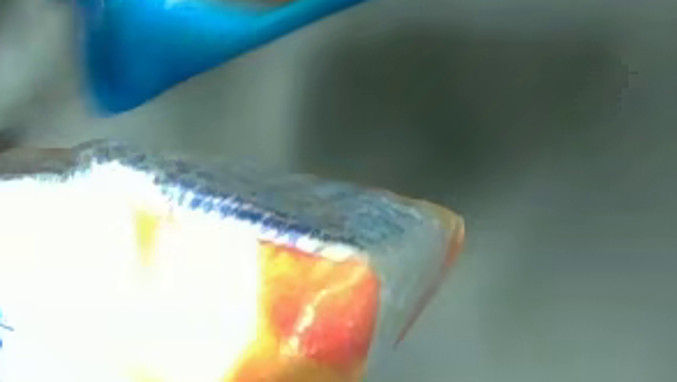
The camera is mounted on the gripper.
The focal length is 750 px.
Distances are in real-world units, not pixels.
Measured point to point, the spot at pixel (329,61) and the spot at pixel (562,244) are 77 mm apart.
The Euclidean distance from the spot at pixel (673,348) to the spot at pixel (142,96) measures 153 mm.
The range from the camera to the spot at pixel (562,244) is 203 mm.
